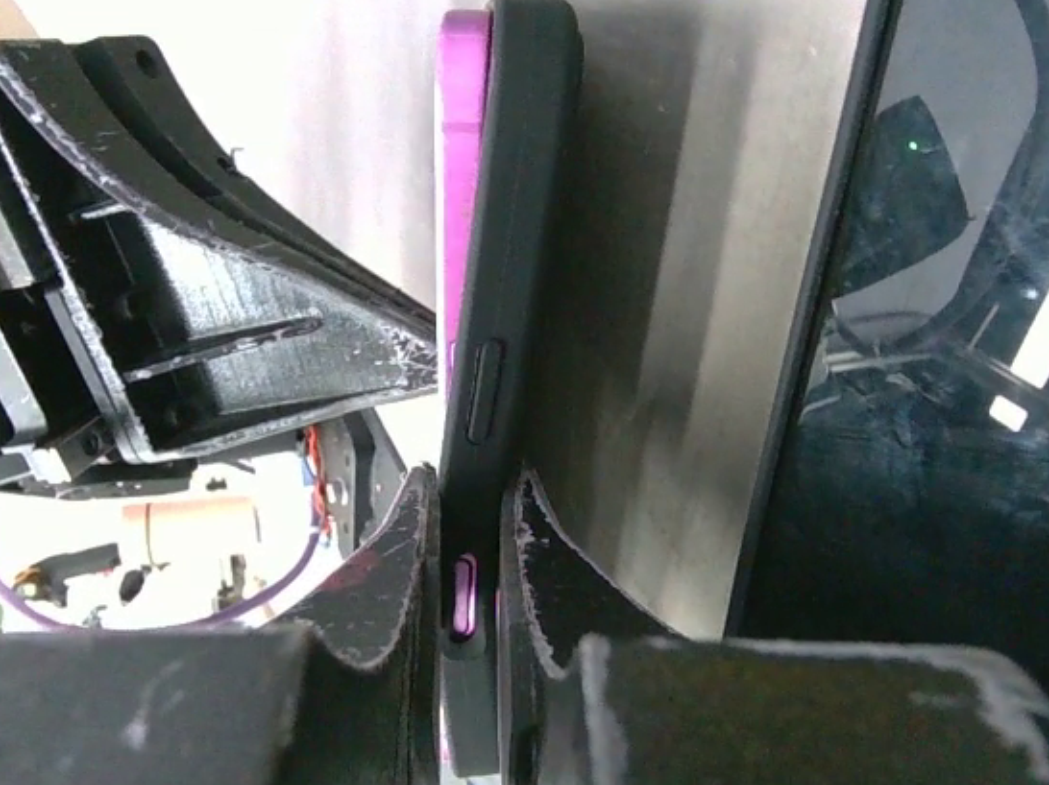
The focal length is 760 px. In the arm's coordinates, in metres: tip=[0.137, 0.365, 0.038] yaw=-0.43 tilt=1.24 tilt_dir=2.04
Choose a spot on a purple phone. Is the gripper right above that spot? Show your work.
Purple phone: at (465, 27)
Spot straight below the gripper: (597, 462)
Offset right in the picture ≈ 0.025 m, ignoring height (the point only appears left of the landing spot because of the viewpoint)
Offset up in the picture ≈ 0.077 m
Picture right, in the arm's axes = (cos(yaw), sin(yaw)) = (cos(-0.43), sin(-0.43)) = (0.909, -0.417)
Picture up, in the arm's axes = (-sin(yaw), cos(yaw)) = (0.417, 0.909)
Move = offset right × picture right + offset up × picture up = 0.025 × (0.909, -0.417) + 0.077 × (0.417, 0.909) = (0.055, 0.060) m
Target = tip + move = (0.137, 0.365) + (0.055, 0.060) = (0.192, 0.425) m
Length of the move = √(0.055² + 0.060²) = 0.081 m
Lined up (within 0.02 m)? 0.081 ≥ 0.02, so no
